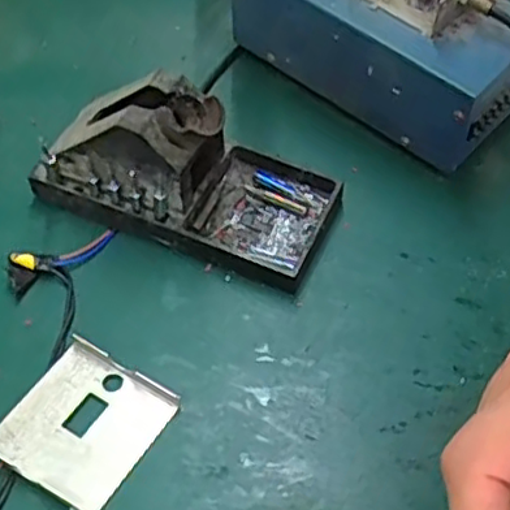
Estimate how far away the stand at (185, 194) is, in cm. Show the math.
Edge pixels: (65, 127), (329, 230)
Physical size ≈ 15.5 cm
Size in the image = √((329 − 65)² + (230 − 127)²) = 283 px
Focal length ≈ 750 px
Distance from the camera = focal length × physical size / size in the image = 750 × 15.5 / 283 = 41.1 cm
